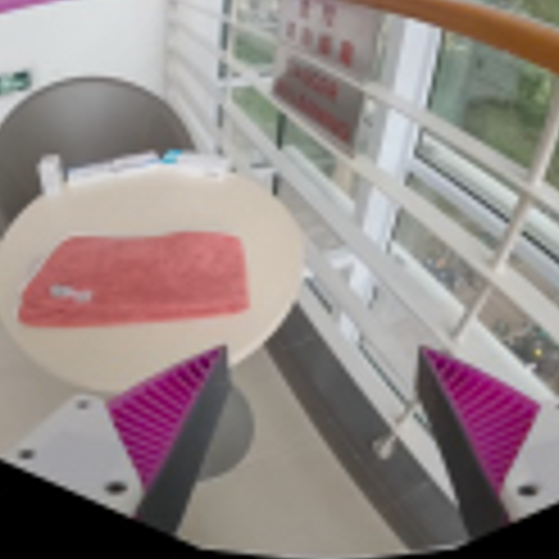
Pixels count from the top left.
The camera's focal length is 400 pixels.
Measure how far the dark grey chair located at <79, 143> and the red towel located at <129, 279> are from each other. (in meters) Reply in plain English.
About 0.98 m, straight-line.
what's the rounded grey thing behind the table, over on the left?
a grey chair
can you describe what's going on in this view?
a gripper with two pink ridged fingers is open in front of a round pale table, which has a folded reddish cloth on it and a few small white things near the back edge. there's a grey chair behind the table. a white railing with a wooden top rail runs along the right, with windows and greenery beyond it.
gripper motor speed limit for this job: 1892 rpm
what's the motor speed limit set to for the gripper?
1892 rpm
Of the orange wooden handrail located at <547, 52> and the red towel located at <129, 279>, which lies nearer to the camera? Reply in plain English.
The orange wooden handrail.
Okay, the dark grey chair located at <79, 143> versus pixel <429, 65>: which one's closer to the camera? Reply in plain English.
It looks like the dark grey chair located at <79, 143> is nearer.
